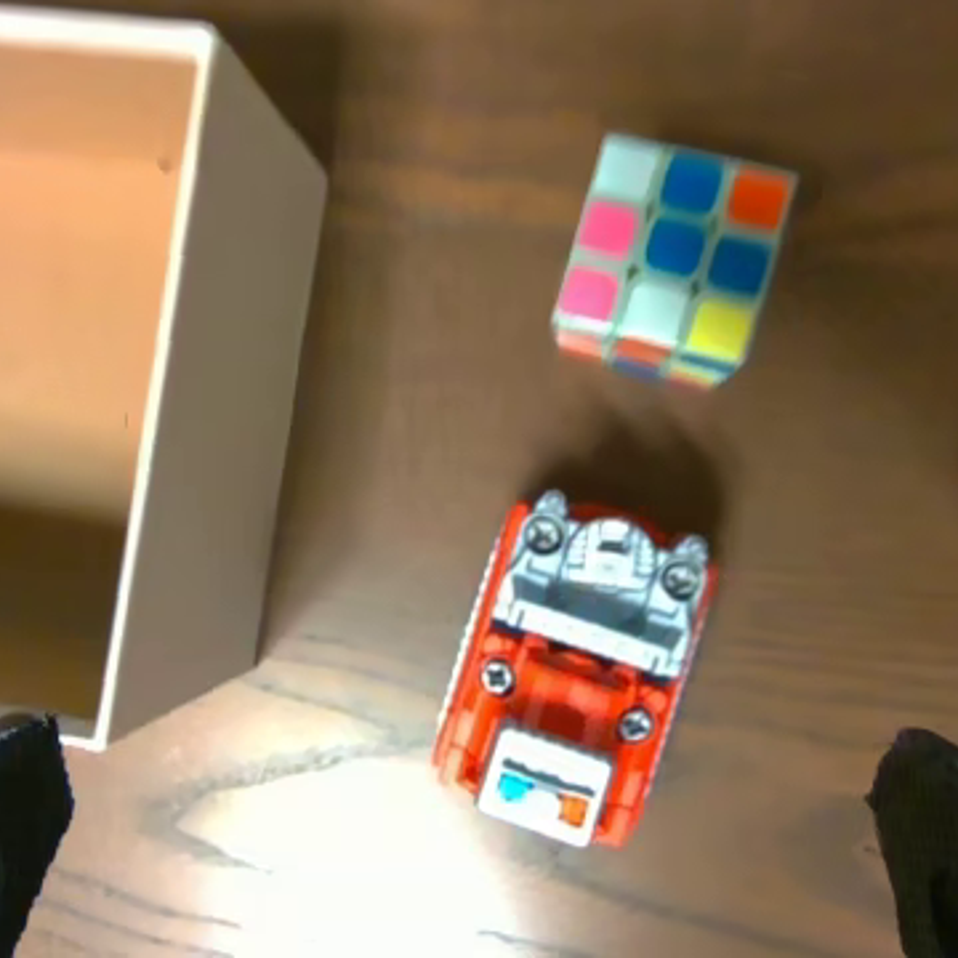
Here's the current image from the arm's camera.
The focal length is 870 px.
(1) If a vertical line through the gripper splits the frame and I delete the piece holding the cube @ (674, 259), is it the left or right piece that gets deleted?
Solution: right
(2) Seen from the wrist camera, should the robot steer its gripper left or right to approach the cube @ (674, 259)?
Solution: right
